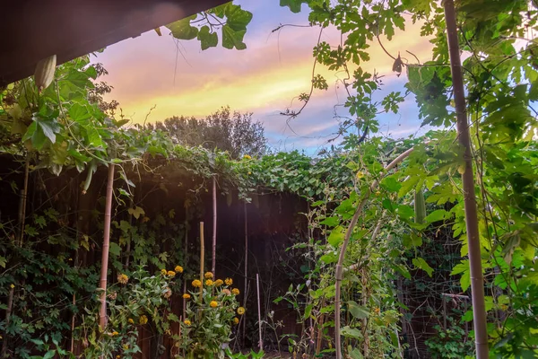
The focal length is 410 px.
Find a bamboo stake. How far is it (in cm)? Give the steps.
Location: (106, 249)
Opposite edges: (100, 328), (111, 163)
Apparent size = sqrt((111 - 100)**2 + (328 - 163)**2) = 165 px
Physical size ~ 135.0 cm
Depth = focal length * physical size / apparent size = 410 * 135.0 / 165 = 335.5 cm
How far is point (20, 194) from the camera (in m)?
3.436
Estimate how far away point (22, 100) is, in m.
2.264
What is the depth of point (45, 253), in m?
3.554
